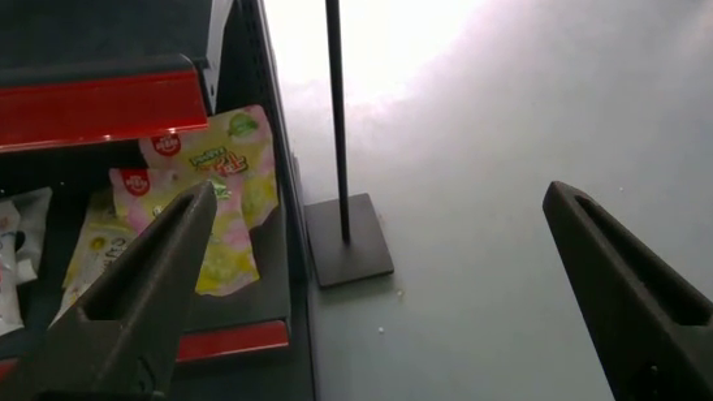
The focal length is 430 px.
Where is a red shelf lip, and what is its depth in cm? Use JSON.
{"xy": [139, 106], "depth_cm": 27.1}
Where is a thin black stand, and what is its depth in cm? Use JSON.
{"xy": [353, 258], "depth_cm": 114.4}
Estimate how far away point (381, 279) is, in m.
1.129
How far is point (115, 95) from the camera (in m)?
0.267
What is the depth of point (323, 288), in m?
1.118
